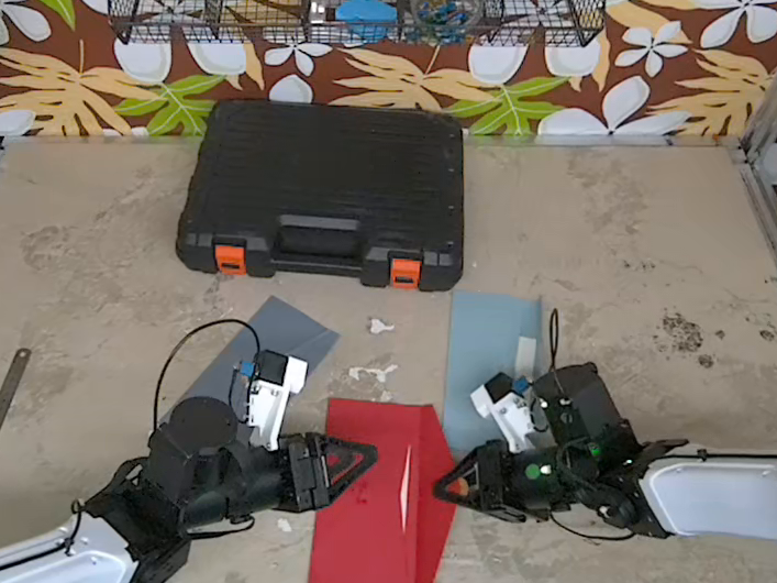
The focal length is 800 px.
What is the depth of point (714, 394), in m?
0.97
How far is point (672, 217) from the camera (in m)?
1.15
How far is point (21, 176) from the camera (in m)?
1.21
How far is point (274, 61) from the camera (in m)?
1.17
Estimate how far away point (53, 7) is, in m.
1.08
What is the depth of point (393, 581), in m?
0.83
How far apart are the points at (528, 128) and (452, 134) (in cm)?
18.1
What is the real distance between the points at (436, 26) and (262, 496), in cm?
56.4
